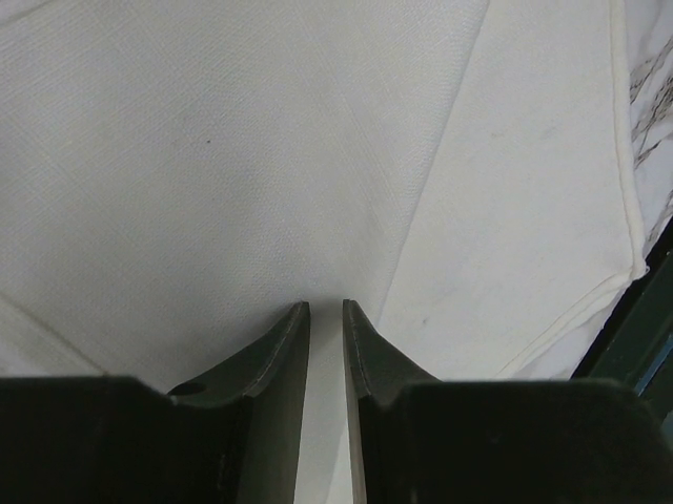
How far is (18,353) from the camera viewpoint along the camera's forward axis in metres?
0.120

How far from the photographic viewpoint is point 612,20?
0.542 feet

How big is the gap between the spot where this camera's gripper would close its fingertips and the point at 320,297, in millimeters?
7

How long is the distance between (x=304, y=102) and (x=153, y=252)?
66 mm

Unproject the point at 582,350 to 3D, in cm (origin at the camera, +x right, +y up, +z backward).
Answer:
(14.5, -5.6, -24.3)

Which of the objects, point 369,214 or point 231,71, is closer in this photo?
point 231,71

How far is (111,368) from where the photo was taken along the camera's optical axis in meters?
0.132

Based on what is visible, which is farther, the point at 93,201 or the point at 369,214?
the point at 369,214

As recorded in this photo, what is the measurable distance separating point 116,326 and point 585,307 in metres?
0.231

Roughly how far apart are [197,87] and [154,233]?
0.146 feet

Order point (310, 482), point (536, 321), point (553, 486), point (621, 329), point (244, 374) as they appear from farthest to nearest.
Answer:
1. point (621, 329)
2. point (536, 321)
3. point (310, 482)
4. point (244, 374)
5. point (553, 486)

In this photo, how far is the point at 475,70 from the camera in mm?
149

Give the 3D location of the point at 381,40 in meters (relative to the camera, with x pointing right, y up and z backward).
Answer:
(0.013, 0.069, -0.131)

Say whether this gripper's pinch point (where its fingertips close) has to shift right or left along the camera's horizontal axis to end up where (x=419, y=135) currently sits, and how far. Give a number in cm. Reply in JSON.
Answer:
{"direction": "right", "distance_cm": 3.5}

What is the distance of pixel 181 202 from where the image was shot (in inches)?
4.86

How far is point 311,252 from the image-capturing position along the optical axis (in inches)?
5.81

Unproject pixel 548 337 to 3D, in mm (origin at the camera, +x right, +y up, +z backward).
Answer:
(115, -44, -225)

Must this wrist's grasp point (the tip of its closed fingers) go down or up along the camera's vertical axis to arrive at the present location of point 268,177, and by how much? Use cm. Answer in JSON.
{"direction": "up", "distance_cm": 4.4}

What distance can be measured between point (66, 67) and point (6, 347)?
3.18 inches

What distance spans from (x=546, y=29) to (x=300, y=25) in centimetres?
9.8

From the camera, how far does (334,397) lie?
0.581 feet

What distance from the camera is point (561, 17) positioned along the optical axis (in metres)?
0.155

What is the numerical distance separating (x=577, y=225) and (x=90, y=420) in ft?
0.721

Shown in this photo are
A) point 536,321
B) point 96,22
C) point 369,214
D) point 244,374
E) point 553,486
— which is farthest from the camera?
point 536,321

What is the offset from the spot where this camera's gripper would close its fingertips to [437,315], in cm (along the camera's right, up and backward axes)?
(5.0, -0.7, -3.5)

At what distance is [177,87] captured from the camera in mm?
113

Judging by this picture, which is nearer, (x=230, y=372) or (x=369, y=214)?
(x=230, y=372)
